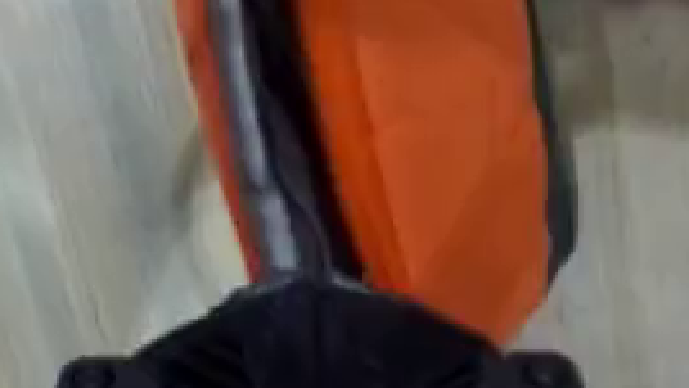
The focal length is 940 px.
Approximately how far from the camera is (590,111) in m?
0.27

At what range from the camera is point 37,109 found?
31.3 cm

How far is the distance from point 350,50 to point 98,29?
0.14 metres

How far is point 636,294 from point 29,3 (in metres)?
0.21

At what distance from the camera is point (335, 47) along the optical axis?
0.18m

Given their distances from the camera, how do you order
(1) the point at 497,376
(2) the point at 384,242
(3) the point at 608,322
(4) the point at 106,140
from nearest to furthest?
(1) the point at 497,376, (2) the point at 384,242, (3) the point at 608,322, (4) the point at 106,140

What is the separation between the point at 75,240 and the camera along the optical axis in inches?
12.67

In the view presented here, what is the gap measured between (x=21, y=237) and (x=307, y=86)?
0.18 metres

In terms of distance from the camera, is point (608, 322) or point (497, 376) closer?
point (497, 376)

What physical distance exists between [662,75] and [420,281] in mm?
103

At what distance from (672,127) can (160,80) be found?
0.15 metres

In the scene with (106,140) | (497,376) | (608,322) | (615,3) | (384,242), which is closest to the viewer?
(497,376)

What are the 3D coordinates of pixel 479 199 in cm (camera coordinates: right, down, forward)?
(3.0, 0.1, 21.2)

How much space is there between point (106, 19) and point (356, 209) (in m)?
0.14

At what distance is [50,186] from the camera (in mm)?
319

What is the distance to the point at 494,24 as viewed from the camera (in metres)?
0.22

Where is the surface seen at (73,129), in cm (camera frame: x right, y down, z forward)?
(-9.0, -2.1, 31.1)

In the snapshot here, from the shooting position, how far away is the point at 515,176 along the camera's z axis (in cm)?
22.6

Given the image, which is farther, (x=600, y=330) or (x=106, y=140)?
(x=106, y=140)

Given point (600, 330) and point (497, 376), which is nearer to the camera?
point (497, 376)

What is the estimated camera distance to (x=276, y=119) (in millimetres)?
192

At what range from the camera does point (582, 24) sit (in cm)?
26.4

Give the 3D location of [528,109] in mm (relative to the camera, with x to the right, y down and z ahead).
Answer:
(44, -20, 231)
